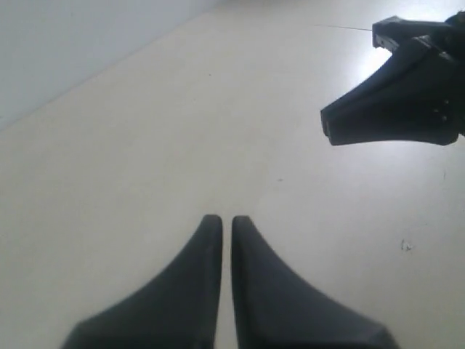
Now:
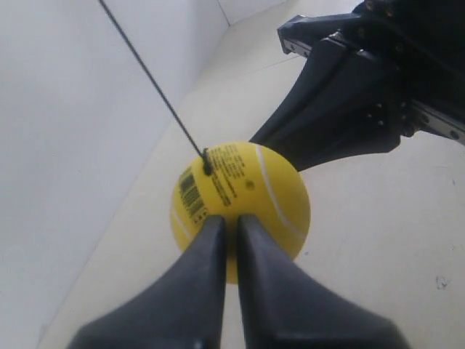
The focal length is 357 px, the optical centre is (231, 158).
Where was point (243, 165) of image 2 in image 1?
out of view
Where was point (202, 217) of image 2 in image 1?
moved
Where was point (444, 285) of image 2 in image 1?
[410, 247]
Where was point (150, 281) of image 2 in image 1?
[103, 154]
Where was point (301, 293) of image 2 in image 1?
on the gripper
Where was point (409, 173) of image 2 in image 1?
[405, 149]
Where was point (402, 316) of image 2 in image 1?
[361, 260]
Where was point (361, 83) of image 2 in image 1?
moved
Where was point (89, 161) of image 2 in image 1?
[81, 15]
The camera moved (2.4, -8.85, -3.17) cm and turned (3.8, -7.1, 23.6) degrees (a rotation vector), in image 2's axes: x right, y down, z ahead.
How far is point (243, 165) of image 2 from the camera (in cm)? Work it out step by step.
Match in image 1: out of view, so can't triangulate
Estimated depth ≈ 13.0 cm
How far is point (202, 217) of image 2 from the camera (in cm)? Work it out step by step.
Match in image 1: it moved, so can't triangulate
Estimated depth ≈ 12.7 cm
